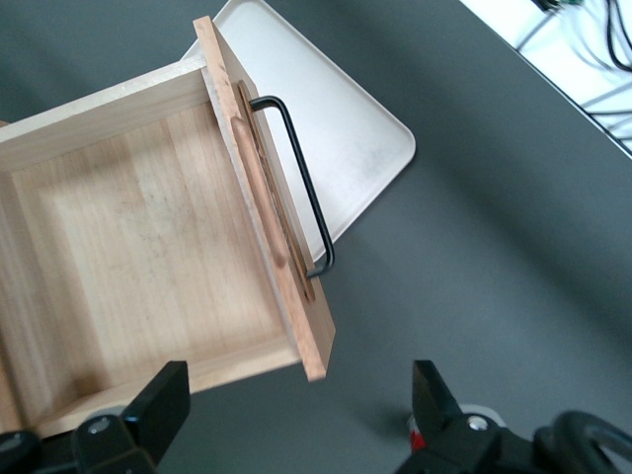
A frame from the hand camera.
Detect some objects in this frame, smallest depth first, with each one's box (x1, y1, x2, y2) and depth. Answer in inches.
1. wooden drawer: [0, 18, 335, 435]; 16.0 in
2. white tray: [214, 0, 416, 260]; 23.0 in

